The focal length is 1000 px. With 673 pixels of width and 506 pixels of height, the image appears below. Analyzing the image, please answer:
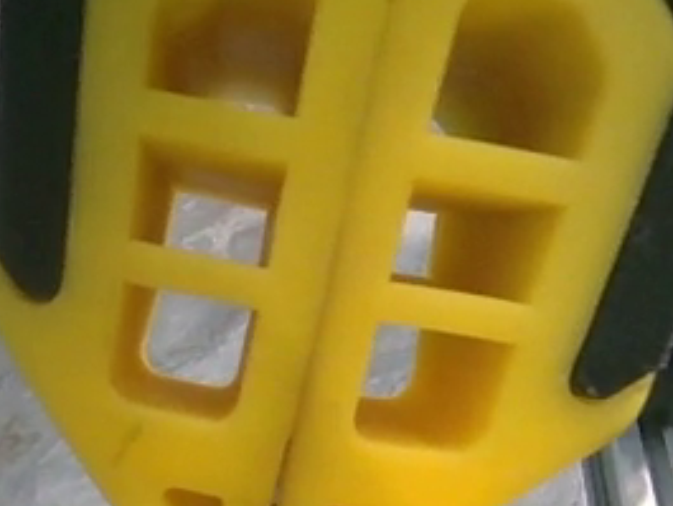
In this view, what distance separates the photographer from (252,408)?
77 mm

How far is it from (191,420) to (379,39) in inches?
1.24

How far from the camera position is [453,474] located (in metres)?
0.080

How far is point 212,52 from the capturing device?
0.079m

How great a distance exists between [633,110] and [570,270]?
0.012 m

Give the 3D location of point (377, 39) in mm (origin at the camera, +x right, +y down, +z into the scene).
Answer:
(2, -14, 69)

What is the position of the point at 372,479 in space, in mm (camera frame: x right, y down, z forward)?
(3, 18, 79)

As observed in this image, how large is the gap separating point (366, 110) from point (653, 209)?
0.83 inches

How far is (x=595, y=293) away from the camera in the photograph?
2.97 inches

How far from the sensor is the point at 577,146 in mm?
73

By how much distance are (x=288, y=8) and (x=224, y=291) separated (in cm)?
2.1

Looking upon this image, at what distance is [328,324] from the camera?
75 mm

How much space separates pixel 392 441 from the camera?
8.0cm

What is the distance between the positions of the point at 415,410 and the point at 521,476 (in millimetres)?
11

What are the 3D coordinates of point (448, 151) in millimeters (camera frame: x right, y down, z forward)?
(7, -7, 71)

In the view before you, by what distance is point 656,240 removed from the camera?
0.074 meters

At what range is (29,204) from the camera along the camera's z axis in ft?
0.233
